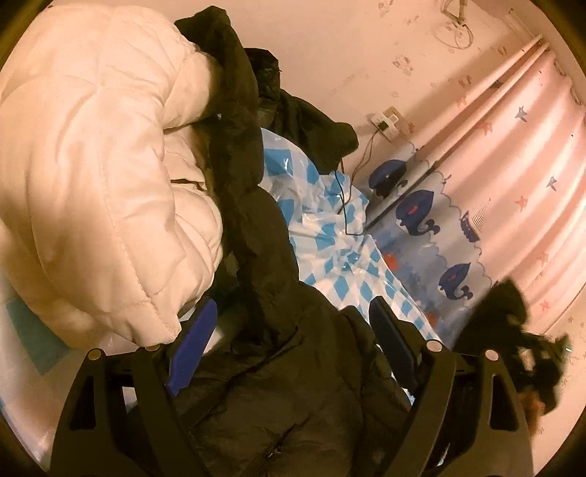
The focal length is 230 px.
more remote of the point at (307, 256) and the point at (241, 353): the point at (307, 256)
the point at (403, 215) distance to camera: 38.8 in
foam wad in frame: NO
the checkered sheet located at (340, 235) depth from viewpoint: 26.7 in
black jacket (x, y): (278, 371)
